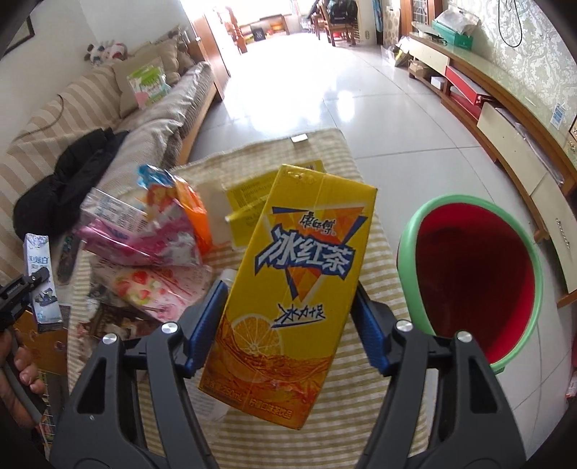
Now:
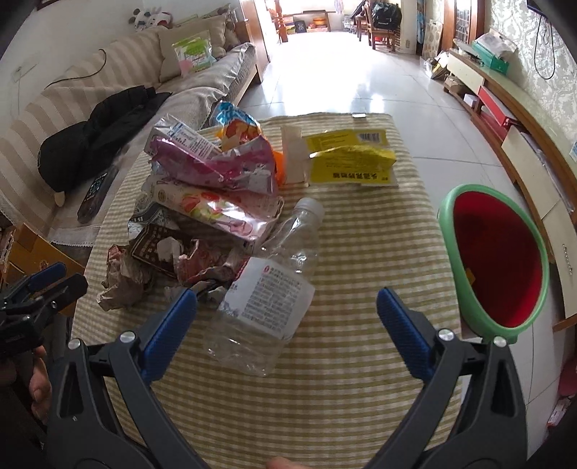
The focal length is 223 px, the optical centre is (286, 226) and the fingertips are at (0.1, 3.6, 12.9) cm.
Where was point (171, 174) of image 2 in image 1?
[104, 257]
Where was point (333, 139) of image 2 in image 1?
[257, 187]
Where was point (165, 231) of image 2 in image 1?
[113, 310]
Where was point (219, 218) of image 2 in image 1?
[147, 304]
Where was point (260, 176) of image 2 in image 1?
[183, 247]
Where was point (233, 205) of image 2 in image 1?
[160, 285]
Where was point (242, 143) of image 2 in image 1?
[162, 212]
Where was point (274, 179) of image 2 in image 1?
[198, 247]
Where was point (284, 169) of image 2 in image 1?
[210, 231]
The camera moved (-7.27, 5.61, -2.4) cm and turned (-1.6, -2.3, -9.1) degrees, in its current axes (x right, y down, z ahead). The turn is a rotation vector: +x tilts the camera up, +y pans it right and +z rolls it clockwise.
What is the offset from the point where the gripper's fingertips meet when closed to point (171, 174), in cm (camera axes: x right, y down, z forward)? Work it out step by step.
Match in image 1: (104, 257)
Lens distortion: too large to triangulate
Depth by eye ~ 22.3 cm
Right of the camera ~ -13.1 cm
Down from the camera ~ -5.9 cm
Offset = (right, down, depth) - fingertips = (-13.1, -5.9, 22.3) - (0.1, 3.6, 12.9) = (-13.2, -9.5, 9.4) cm
Would closing now pinch that exact spot? no
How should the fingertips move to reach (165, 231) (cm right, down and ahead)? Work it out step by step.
Match in image 1: (113, 310)
Lens distortion: too large to triangulate
Depth by eye ~ 22.6 cm
Right of the camera ~ -13.8 cm
Down from the camera ~ 0.5 cm
Offset = (right, down, depth) - fingertips = (-13.8, 0.5, 22.6) - (0.1, 3.6, 12.9) = (-13.9, -3.1, 9.7) cm
Would closing now pinch that exact spot? no
